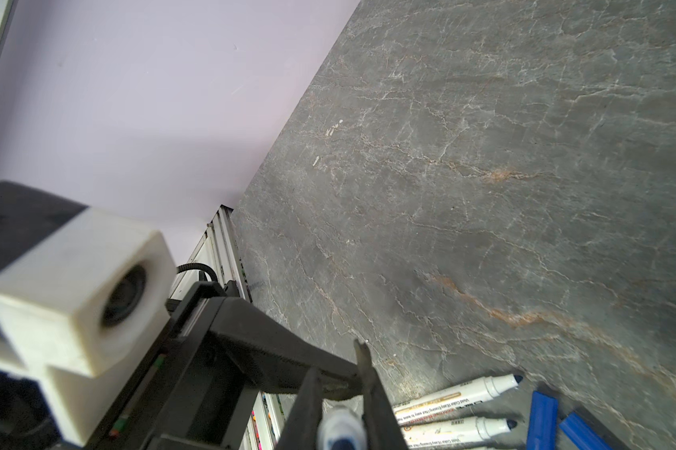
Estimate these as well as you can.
<question>If this photo were flipped vertically, which side would the white pen at pixel 483,389 be on, right or left?</question>
<answer>Right</answer>
<question>Which half of the picture would contain the white pen at pixel 483,389, right or left, after a flip that keeps the left and right edges where they are?</question>
<answer>Right</answer>
